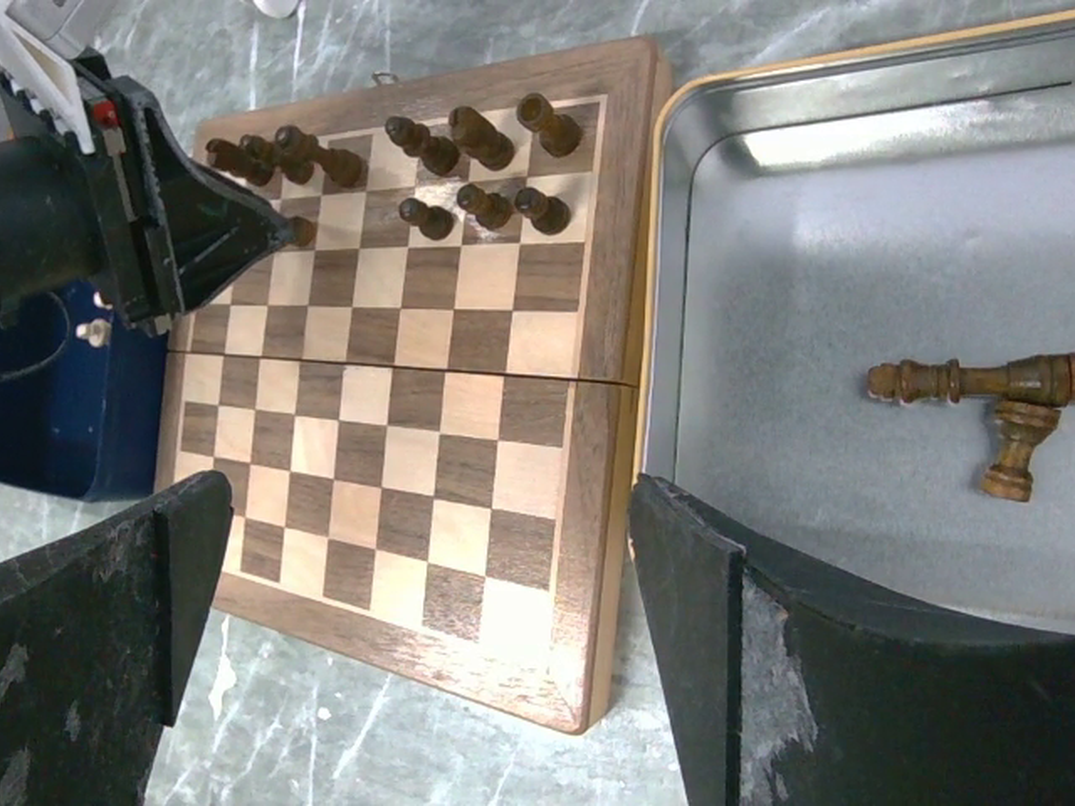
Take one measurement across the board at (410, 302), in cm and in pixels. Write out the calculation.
Physical size ≈ 28.3 cm
Edge pixels: (374, 664), (433, 79)
Size in the image = √((433 − 374)² + (664 − 79)²) = 588 px
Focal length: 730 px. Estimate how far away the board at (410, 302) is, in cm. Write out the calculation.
Distance from the camera = focal length × physical size ÷ size in the image = 730 × 28.3 ÷ 588 = 35.1 cm
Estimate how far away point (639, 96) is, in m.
0.296
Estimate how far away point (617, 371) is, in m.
0.293
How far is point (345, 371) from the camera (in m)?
0.369
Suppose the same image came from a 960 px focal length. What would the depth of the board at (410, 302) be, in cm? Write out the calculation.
Distance from the camera = focal length × physical size ÷ size in the image = 960 × 28.3 ÷ 588 = 46.2 cm
